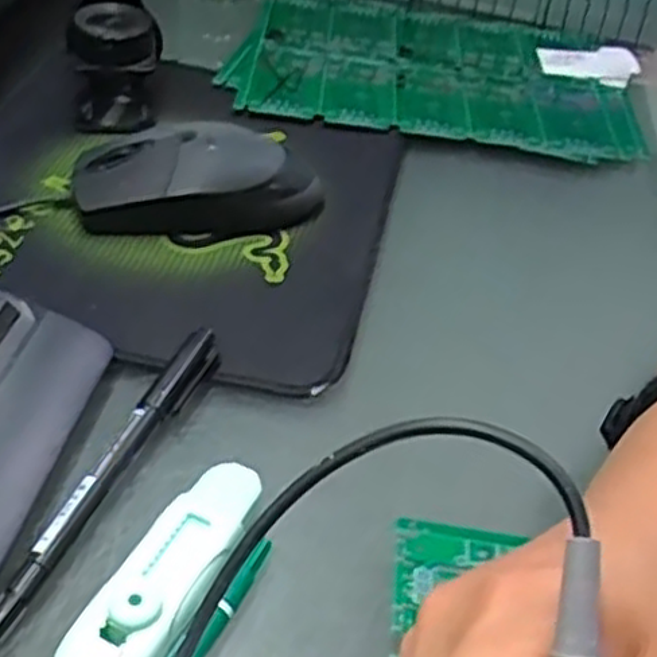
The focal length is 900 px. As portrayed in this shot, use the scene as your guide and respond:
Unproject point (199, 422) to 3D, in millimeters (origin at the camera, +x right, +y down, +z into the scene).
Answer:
(-47, 34, 328)

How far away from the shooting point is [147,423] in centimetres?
31.3

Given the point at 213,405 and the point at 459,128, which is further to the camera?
the point at 459,128

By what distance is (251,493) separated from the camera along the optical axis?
292mm

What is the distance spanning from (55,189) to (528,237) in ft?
0.764

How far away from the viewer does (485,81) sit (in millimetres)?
560

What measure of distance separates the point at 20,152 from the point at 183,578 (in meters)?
0.269

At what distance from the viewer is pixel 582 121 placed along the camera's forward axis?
0.521m

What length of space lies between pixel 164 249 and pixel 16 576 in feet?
0.585

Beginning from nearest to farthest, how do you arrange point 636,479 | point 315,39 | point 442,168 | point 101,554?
1. point 636,479
2. point 101,554
3. point 442,168
4. point 315,39

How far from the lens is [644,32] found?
0.620 meters

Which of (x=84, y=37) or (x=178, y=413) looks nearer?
(x=178, y=413)

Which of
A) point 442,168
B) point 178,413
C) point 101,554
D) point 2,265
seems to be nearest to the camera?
point 101,554

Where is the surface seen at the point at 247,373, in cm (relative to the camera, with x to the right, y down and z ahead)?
(-3.1, 1.7, 34.7)

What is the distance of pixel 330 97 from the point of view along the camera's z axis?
1.692ft

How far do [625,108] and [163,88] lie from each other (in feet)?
0.907

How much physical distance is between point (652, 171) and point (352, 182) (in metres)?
0.174

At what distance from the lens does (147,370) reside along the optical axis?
34.3 cm

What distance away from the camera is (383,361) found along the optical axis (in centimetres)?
36.4

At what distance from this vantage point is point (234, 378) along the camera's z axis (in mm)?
344

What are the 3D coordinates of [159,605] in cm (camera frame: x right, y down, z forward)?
(-4.8, 7.8, 25.1)

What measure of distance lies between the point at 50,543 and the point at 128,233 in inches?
6.85
